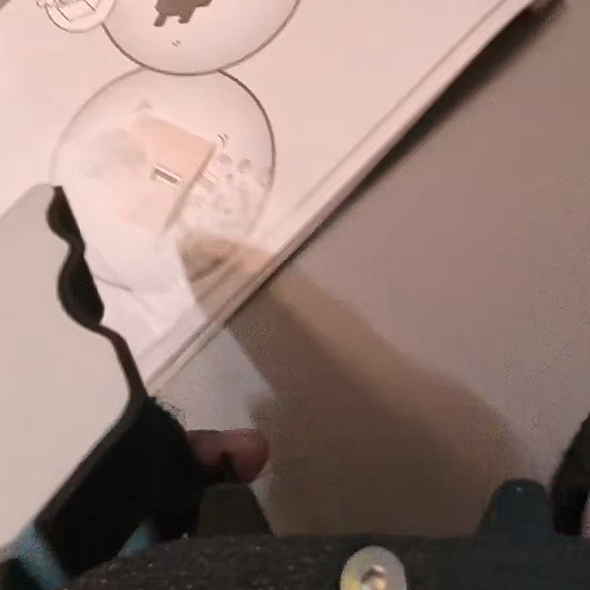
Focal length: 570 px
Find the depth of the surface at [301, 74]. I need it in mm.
161 millimeters.

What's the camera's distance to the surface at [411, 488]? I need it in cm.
14.5 centimeters.

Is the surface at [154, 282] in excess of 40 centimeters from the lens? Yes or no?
No.

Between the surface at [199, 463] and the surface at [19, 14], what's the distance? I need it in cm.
15.6 centimeters.

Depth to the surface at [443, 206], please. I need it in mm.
148 millimeters.

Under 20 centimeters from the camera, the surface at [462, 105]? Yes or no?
Yes.

